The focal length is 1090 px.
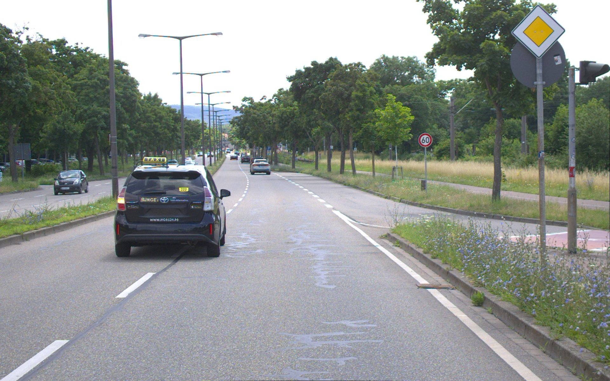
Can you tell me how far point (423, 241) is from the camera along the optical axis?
20030 millimetres

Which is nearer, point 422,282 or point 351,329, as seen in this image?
point 351,329

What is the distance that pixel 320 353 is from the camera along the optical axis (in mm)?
9241

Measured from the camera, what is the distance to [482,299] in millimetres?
12024

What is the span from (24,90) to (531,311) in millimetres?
60537

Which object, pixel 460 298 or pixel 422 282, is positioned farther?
pixel 422 282

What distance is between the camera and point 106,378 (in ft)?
26.4

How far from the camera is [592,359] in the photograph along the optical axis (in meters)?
7.65

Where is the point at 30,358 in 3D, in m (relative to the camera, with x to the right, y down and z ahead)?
(-2.19, 1.38, 8.76)

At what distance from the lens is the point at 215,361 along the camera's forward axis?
28.6ft

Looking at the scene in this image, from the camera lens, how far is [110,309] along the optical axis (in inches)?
467

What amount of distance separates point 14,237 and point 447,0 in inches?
896

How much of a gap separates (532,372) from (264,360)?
6.96 ft

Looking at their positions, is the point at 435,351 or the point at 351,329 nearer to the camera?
the point at 435,351

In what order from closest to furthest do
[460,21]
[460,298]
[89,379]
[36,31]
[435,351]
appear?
[89,379] → [435,351] → [460,298] → [460,21] → [36,31]

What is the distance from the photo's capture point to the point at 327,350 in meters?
9.25

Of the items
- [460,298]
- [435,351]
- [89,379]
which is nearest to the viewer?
[89,379]

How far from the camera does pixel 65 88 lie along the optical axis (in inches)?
3130

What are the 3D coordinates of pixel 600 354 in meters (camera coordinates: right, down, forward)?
(2.28, 1.27, 8.31)

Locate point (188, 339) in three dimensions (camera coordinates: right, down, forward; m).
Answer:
(-1.03, 1.37, 9.82)

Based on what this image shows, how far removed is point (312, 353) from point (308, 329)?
1.27 metres

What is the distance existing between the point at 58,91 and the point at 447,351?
70557 mm

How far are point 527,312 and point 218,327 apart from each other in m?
3.01
